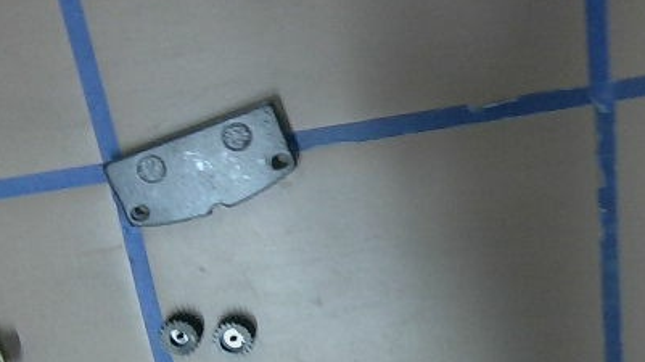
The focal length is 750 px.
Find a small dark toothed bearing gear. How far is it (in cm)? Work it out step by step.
Position in the image: (184, 329)
Edge pixels: (161, 334), (201, 334)
Span in pixels = 201 − 161 = 40 px
Actual span ≈ 2.1 cm
Distance from the camera = focal length × actual span ÷ span in pixels = 750 × 2.1 ÷ 40 = 39.4 cm
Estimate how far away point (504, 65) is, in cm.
35.5
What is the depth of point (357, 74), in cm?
35.7
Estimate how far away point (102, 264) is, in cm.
38.8
